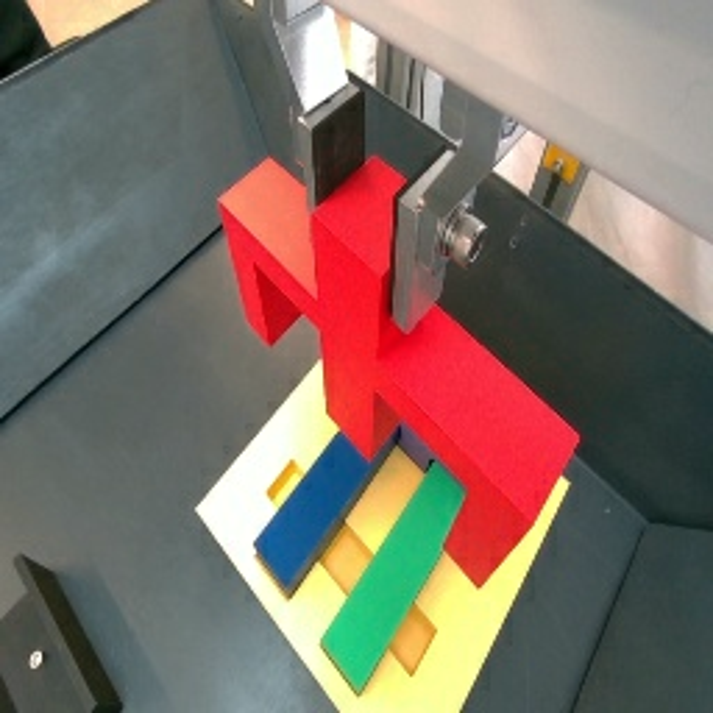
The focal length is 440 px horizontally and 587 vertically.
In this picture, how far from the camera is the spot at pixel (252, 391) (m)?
about 0.473 m
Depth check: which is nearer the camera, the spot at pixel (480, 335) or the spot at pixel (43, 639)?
the spot at pixel (43, 639)
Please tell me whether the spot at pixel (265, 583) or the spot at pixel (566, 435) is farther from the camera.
the spot at pixel (265, 583)
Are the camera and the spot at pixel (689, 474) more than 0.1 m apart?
yes
